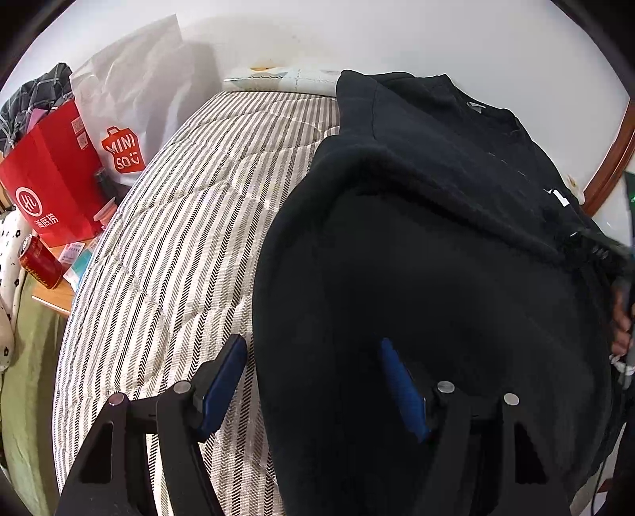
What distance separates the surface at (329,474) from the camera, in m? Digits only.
0.083
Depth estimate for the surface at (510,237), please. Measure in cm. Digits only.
14.8
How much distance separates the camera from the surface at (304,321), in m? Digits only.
0.115
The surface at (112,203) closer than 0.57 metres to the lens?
yes
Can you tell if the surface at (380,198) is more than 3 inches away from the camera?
yes
